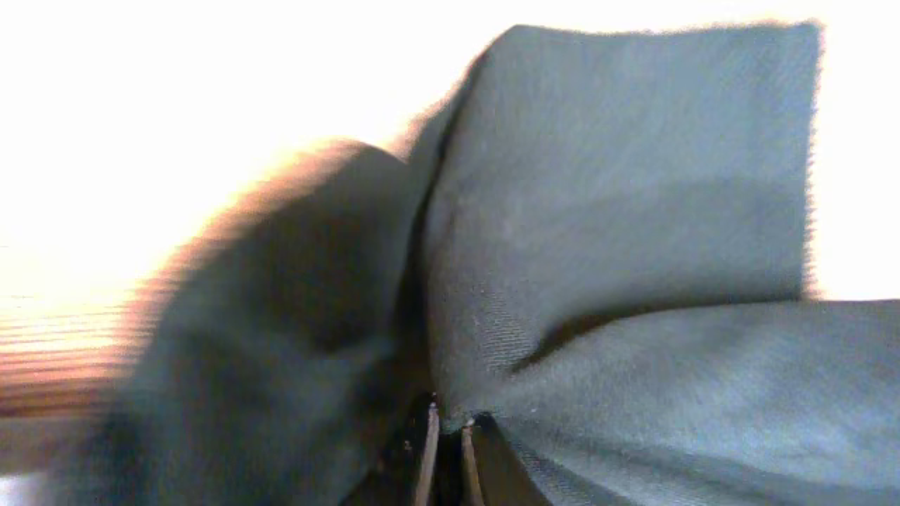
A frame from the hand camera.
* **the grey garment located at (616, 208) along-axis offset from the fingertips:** 5.6 centimeters
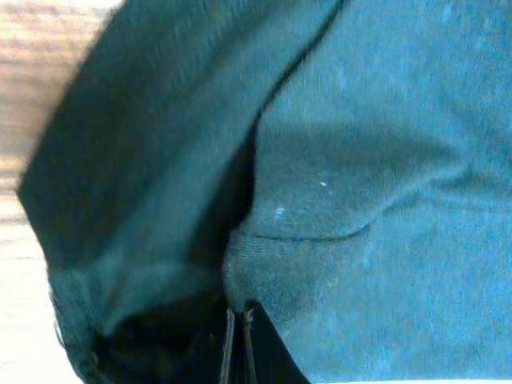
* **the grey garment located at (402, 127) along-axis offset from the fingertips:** 4.3 centimeters
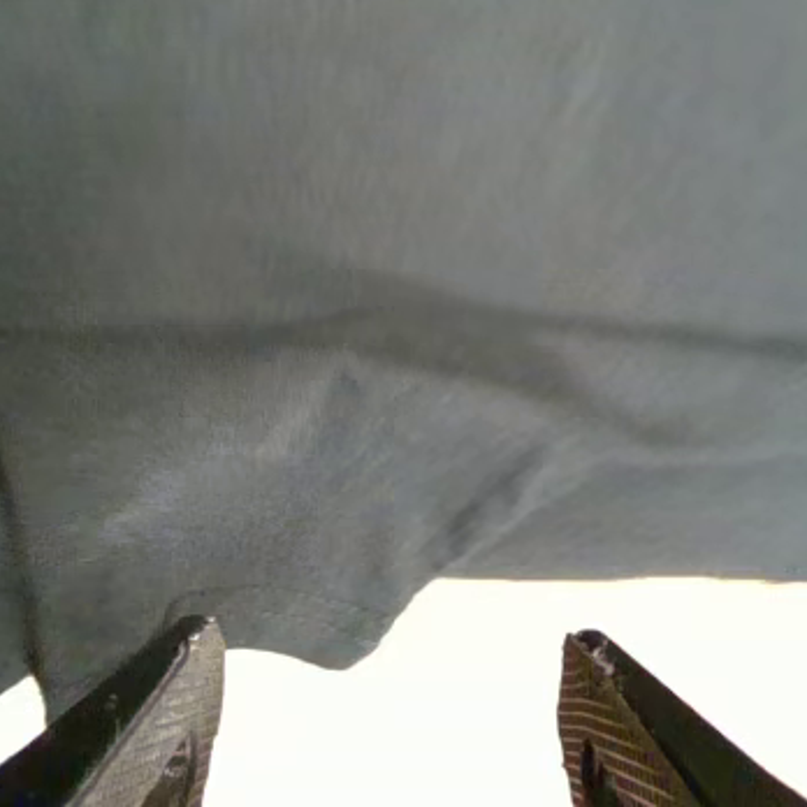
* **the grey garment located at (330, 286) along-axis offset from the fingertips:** 9.7 centimeters
